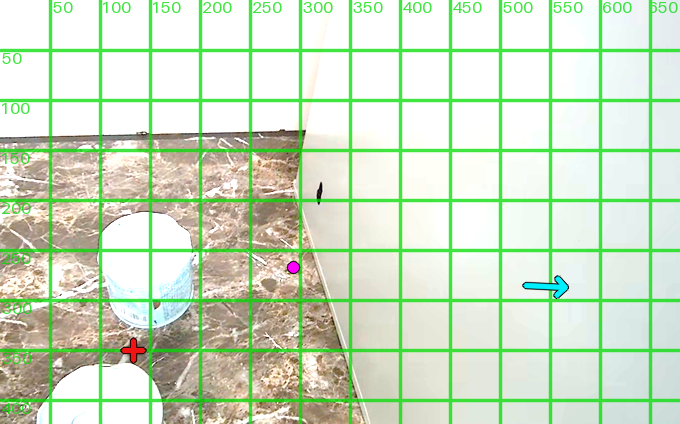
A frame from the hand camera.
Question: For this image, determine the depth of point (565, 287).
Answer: The depth at point (565, 287) is 0.170m.

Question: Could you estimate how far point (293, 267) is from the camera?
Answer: From where the picture was taken, point (293, 267) is about 0.438m away.

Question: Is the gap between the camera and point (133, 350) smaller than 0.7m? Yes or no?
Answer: Yes.

